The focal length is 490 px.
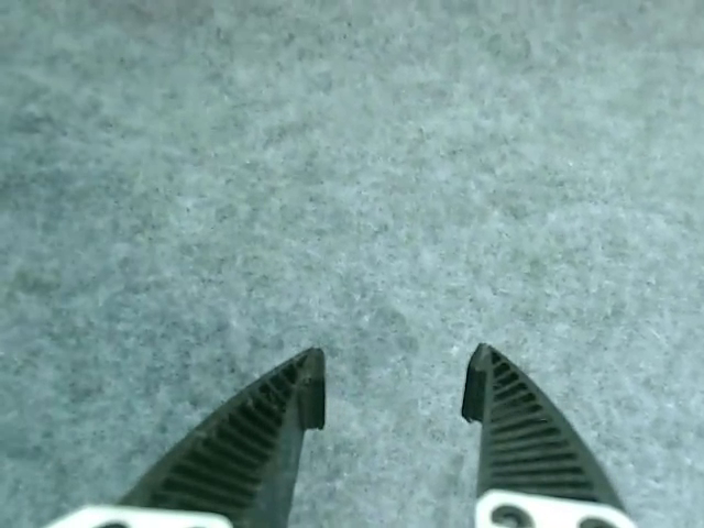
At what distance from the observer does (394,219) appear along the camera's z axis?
16.6 cm

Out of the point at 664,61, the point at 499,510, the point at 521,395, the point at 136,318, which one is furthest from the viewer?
the point at 664,61

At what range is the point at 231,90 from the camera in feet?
0.564

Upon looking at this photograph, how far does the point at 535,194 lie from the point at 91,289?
147 millimetres

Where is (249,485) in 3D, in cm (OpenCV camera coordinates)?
(-1.9, 3.7, 8.3)

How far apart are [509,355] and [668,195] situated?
3.46 inches

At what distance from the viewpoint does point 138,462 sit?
0.451ft

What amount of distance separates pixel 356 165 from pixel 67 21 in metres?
0.113

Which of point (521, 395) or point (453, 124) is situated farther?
point (453, 124)

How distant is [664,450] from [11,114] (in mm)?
235

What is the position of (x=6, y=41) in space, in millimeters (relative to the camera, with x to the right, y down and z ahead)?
(-122, -76, 167)

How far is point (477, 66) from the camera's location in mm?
187

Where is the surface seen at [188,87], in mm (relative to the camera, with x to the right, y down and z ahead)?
(-60, -61, 170)

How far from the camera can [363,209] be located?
0.543 ft

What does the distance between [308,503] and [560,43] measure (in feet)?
0.615

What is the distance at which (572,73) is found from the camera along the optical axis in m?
0.192

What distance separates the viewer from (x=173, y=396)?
0.469 feet

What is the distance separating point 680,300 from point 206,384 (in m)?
0.158

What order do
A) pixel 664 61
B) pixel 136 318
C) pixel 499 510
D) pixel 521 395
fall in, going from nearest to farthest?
1. pixel 499 510
2. pixel 521 395
3. pixel 136 318
4. pixel 664 61

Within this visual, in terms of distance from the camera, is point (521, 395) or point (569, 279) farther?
point (569, 279)

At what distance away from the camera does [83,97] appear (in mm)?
165

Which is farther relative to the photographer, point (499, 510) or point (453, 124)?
point (453, 124)

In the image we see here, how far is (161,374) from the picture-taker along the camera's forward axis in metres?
0.144
